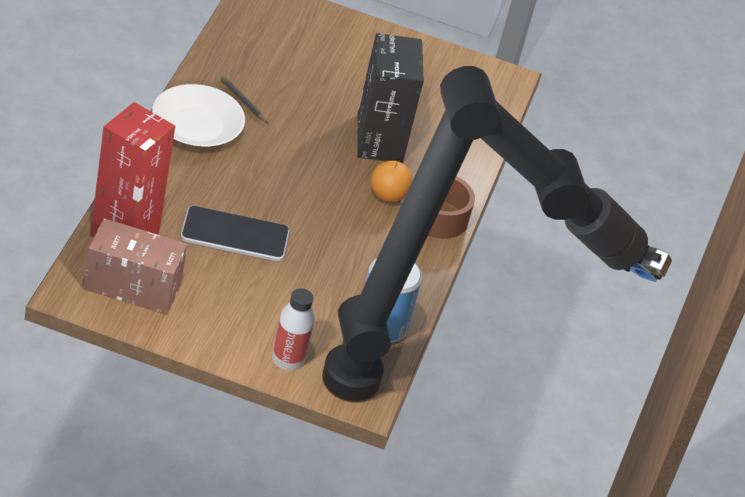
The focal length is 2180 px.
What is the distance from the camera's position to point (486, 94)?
8.575 feet

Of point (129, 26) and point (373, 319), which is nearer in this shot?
point (373, 319)

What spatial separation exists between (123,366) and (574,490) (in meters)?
0.90

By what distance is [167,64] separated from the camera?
15.902 ft

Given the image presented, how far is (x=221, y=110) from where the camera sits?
3308mm

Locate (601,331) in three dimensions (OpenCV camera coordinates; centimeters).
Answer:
(47.1, 17.0, 448.8)

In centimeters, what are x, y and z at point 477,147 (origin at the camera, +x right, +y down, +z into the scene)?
(16.2, -15.5, 336.6)

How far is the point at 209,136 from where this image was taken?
3.27 m

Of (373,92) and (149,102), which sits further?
(149,102)

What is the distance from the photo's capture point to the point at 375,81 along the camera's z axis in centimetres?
319.6

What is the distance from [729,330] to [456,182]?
73.0 cm

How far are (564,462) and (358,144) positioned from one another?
1146 millimetres

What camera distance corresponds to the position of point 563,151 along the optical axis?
2.75m

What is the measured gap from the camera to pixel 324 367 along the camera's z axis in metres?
2.95

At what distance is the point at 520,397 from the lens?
14.151ft

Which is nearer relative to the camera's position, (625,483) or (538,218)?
(625,483)

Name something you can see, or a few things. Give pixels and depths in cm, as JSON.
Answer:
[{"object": "phone", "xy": [235, 233], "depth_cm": 312.4}, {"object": "box", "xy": [133, 169], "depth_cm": 295.2}]

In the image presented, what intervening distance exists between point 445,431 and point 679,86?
1301mm
